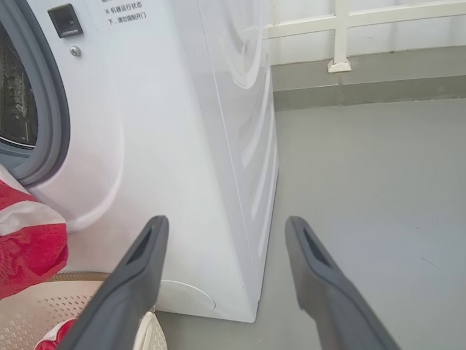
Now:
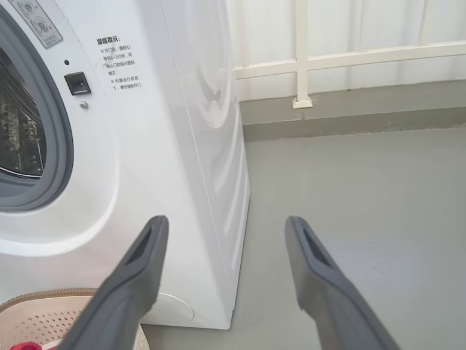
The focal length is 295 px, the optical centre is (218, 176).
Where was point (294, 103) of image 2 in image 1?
[330, 67]
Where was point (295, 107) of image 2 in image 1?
[332, 71]
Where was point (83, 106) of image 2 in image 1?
[75, 53]
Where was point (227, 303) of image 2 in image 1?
[252, 294]
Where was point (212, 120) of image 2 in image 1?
[241, 79]
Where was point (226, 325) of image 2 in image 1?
[250, 318]
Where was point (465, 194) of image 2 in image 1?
out of view
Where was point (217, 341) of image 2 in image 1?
[240, 334]
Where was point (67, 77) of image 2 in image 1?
[51, 12]
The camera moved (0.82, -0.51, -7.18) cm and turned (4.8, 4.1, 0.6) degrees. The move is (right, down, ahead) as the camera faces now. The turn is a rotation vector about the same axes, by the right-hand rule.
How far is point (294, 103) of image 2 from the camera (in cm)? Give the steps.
Match in image 1: (330, 67)
Lens distortion: small
With the camera's turn undone = (330, 67) rotated by (-4.8, -4.1, -0.6) degrees = (303, 96)
Disparity in x = 303 − 294 = 9 px, too small to triangulate
Estimated depth ≈ 98.9 cm
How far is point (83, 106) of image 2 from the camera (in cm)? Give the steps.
Match in image 1: (75, 53)
Lens distortion: small
With the camera's turn undone = (75, 53) rotated by (-4.8, -4.1, -0.6) degrees = (52, 79)
Disparity in x = 52 − 83 = -31 px
Pixels from centre = 52 − 218 = -166 px
Depth = (focal length × move right − pixels from centre × move ahead) ÷ disparity = (295 × 0.82 − (-166) × (-7.18)) ÷ (-31) = (241.9 − 1191.88) ÷ (-31) = -949.98 ÷ (-31) = 30.6 cm
